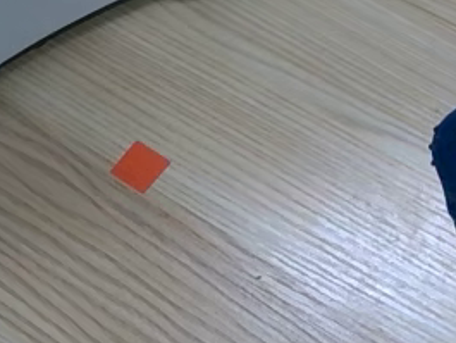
Which vertical line of a 3x3 composition grid lies closer to the small tape square at (138, 168): left or right?
=> Left
Of the two sideways gaps around the small tape square at (138, 168), is the gap to the left border the larger one?
=> No
